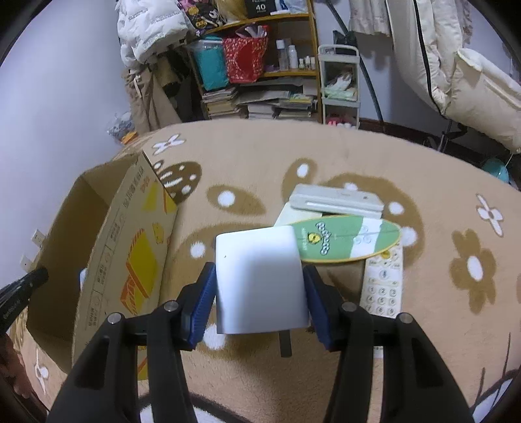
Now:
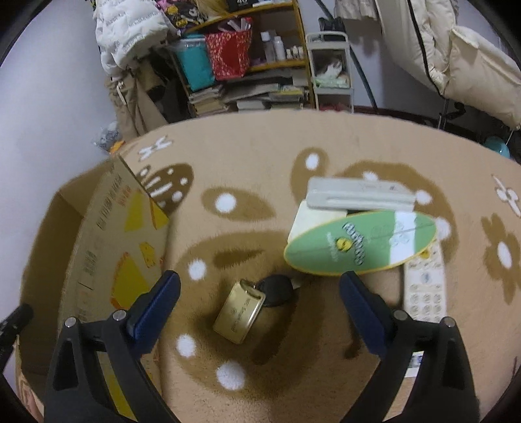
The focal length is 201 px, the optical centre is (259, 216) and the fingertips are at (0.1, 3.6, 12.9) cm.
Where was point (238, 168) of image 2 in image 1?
[240, 170]
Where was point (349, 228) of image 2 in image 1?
[321, 226]
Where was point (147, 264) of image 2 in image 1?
[156, 241]
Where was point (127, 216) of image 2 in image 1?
[145, 200]
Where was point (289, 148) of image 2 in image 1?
[285, 157]
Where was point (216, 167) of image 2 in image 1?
[221, 168]
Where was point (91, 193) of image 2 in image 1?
[121, 179]
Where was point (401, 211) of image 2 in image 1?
[369, 217]
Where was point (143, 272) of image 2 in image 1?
[153, 246]
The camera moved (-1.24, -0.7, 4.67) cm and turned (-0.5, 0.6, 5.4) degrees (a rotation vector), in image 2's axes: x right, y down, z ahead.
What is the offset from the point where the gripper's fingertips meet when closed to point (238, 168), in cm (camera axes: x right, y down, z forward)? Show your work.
Same point in image 1: (240, 170)
Lens distortion: small
Corrected for the turn = (240, 170) rotated by (0.5, -0.6, -5.4) degrees = (233, 170)
Shift in x = 233 - 238 = -5 px, too small to triangulate
Depth by eye ~ 26.8 cm
Right of the camera ~ -2.9 cm
Down from the camera ~ -6.6 cm
Offset = (right, down, depth) - fingertips = (-2.9, -6.6, 26.8) - (0.1, 3.6, 12.9) = (-3.0, -10.2, 13.9) cm
Between the fingers? no
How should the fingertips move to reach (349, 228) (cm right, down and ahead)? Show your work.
Same point in image 1: (321, 226)
Lens distortion: too large to triangulate
Depth by eye ~ 15.5 cm
Right of the camera ~ 7.5 cm
Down from the camera ~ 1.0 cm
Offset = (right, down, depth) - fingertips = (7.5, 1.0, 15.5) - (0.1, 3.6, 12.9) = (7.4, -2.6, 2.6) cm
Between the fingers? no
